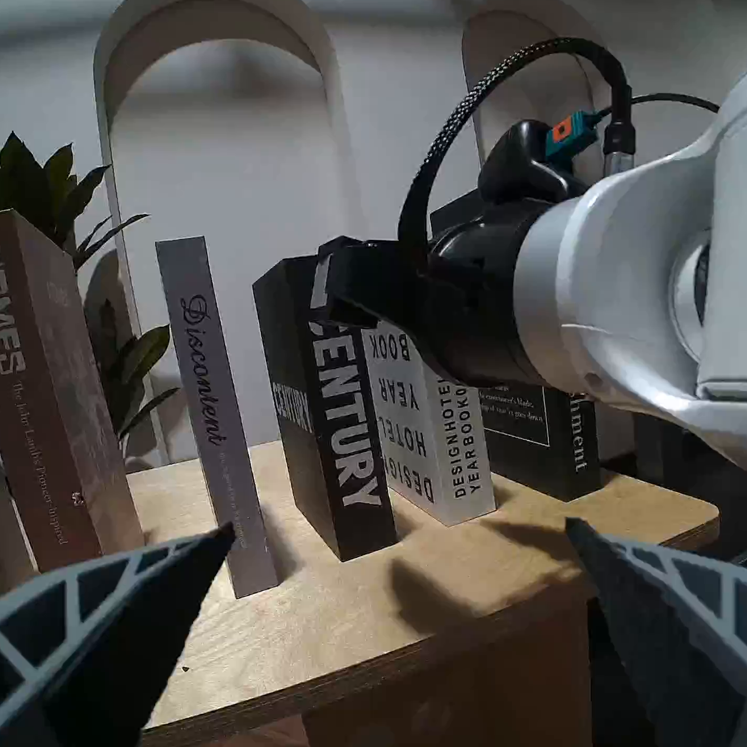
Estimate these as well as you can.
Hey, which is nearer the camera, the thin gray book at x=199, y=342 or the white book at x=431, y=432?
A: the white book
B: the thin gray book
B: the thin gray book
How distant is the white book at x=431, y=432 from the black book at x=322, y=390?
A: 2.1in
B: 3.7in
B: 3.7in
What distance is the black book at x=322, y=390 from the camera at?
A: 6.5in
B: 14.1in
B: 14.1in
